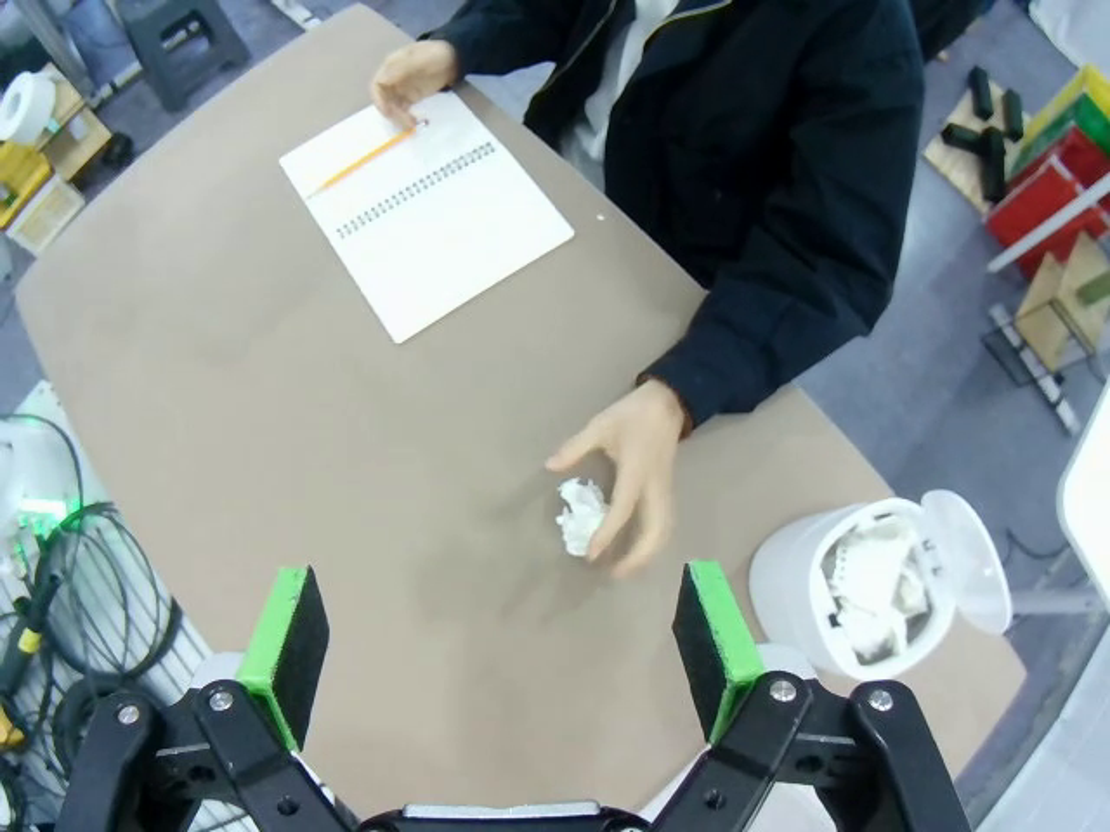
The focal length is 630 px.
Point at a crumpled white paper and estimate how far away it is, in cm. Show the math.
Position in the image: (581, 515)
Edges: (576, 556), (584, 480)
Span in the image = sqrt((584 - 576)^2 + (556 - 480)^2) = 76 px
Physical span ≈ 6.7 cm
Depth = focal length * physical span / span in the image = 630 * 6.7 / 76 = 55.5 cm
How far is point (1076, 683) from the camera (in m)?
1.39
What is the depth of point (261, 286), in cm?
58.7
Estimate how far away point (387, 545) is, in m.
0.54
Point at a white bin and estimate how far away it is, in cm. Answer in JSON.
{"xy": [868, 598], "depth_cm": 43.2}
